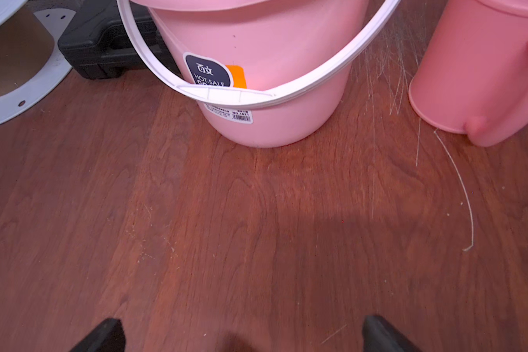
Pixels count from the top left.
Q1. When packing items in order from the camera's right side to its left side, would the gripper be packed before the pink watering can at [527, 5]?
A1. no

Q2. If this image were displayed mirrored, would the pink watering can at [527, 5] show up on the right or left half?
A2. left

